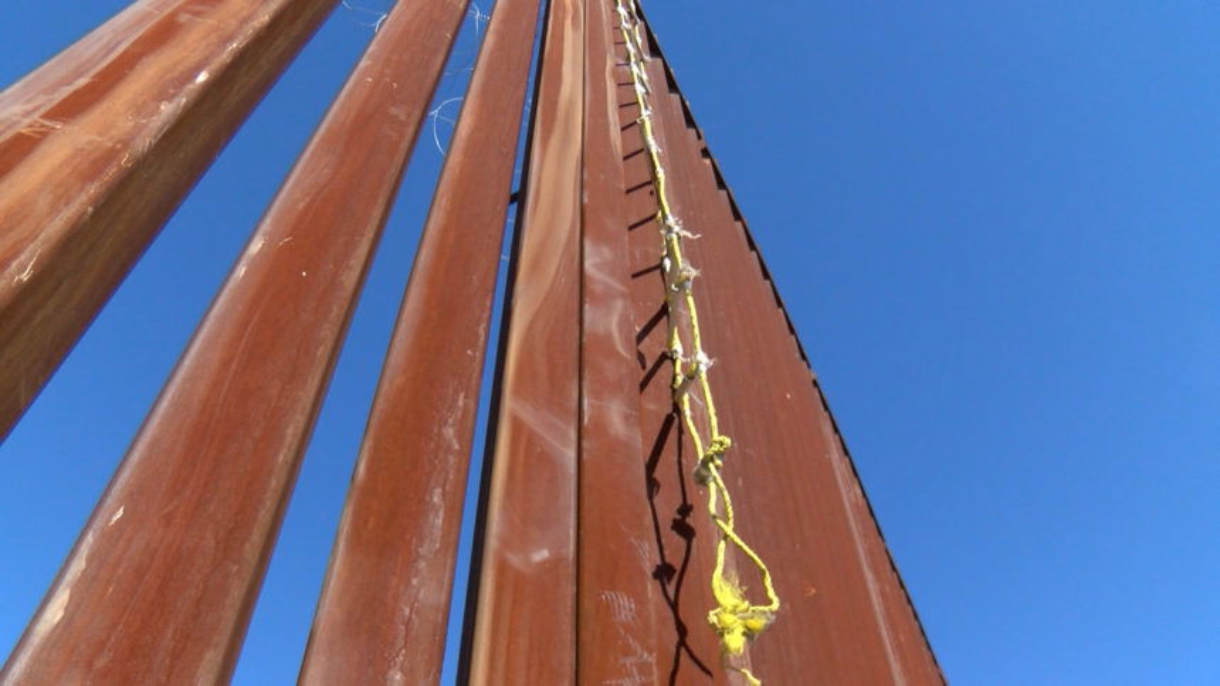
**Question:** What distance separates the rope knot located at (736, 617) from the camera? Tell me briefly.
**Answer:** Maybe 37.0 in.

